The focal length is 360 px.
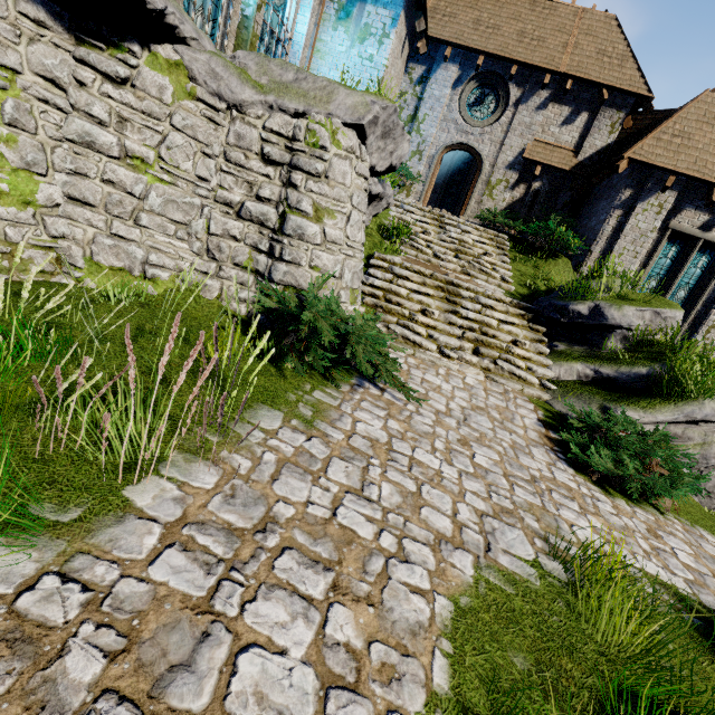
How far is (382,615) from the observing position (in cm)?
226

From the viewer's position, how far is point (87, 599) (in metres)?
1.75

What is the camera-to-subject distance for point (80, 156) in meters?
5.09

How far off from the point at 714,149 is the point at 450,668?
16687mm

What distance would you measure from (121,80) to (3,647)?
6458 millimetres

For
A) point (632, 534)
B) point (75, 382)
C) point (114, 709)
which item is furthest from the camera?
point (632, 534)

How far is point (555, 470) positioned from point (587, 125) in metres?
15.3

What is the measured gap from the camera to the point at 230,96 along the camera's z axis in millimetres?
5473

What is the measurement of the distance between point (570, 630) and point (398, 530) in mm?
1472

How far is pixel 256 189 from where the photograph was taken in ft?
19.2

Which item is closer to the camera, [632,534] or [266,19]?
[632,534]

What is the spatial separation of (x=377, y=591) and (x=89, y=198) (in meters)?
6.23

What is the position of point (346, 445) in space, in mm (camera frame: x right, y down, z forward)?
(-115, 948, 3863)

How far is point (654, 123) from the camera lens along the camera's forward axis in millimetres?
13969

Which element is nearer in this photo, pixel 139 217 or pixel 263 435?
pixel 263 435

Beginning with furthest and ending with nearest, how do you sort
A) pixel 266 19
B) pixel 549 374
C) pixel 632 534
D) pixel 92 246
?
pixel 266 19, pixel 549 374, pixel 92 246, pixel 632 534

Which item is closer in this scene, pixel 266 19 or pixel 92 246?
pixel 92 246

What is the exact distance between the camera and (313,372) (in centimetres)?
523

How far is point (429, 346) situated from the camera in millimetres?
7699

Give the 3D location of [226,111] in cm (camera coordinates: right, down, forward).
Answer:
(-206, -387, 561)

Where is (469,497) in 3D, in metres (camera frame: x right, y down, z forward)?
(1.22, 1.53, 3.89)

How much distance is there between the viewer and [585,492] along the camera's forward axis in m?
5.19

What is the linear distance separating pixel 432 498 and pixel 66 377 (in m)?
3.64
